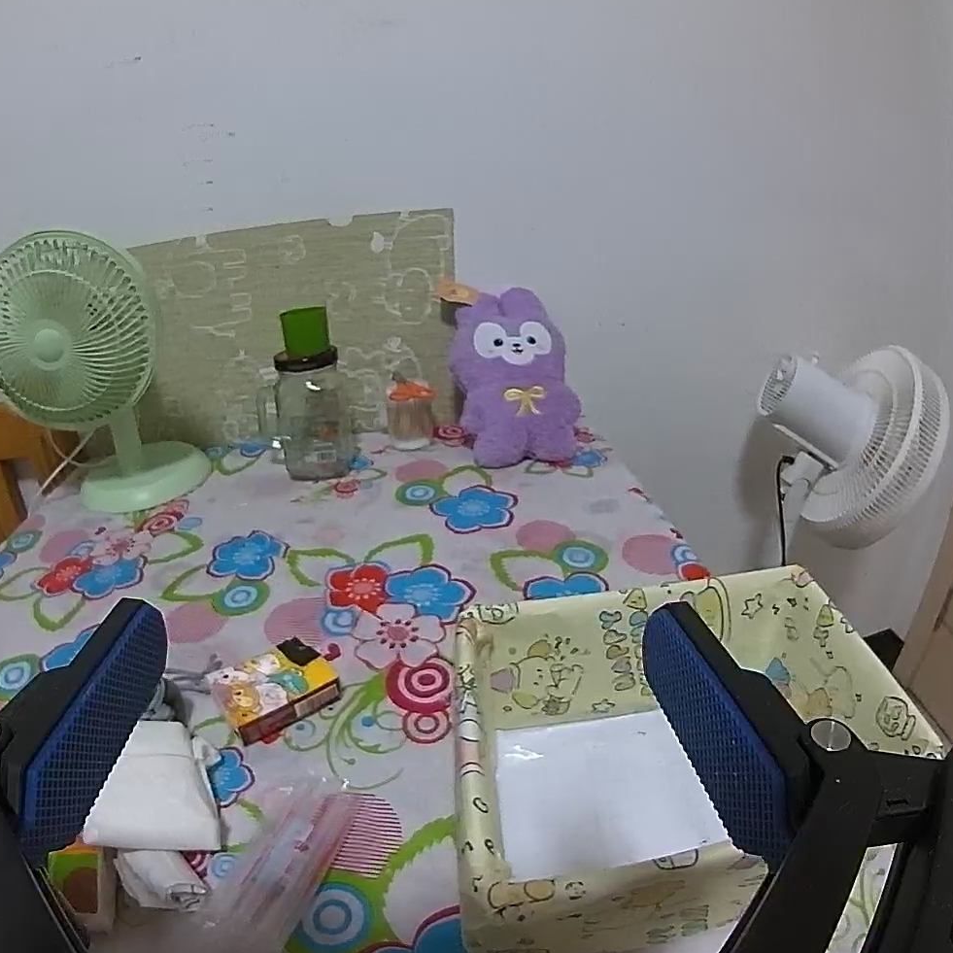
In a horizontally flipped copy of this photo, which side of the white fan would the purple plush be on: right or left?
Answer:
right
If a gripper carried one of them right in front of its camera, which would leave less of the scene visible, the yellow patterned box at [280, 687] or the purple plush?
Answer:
the purple plush
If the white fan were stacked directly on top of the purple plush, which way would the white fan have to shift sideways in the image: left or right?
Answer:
left
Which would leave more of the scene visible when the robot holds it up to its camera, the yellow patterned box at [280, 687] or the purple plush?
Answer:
the yellow patterned box
